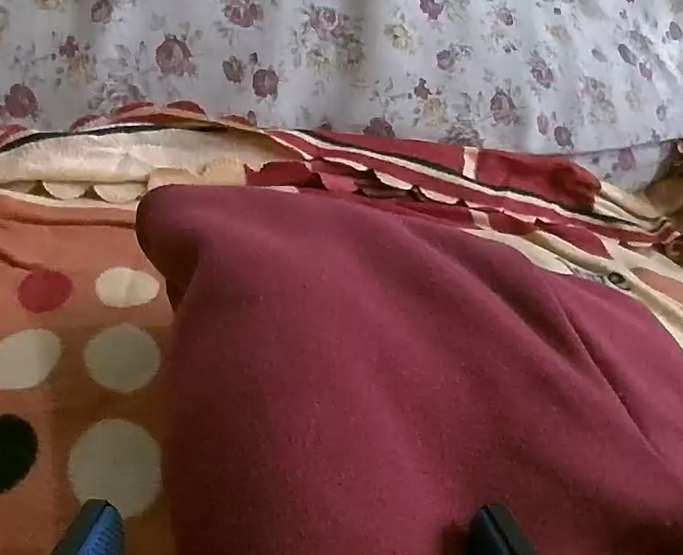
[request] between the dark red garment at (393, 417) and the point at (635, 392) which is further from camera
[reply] I think the point at (635, 392).
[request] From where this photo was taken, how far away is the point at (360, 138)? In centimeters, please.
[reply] About 41.0 cm.
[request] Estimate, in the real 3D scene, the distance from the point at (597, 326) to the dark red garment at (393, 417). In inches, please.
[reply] Looks like 3.7 in.
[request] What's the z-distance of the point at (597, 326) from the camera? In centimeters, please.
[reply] It's roughly 17.5 cm from the lens.
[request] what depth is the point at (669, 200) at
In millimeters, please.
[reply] Maybe 503 mm.
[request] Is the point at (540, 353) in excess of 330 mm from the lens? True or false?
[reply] False.
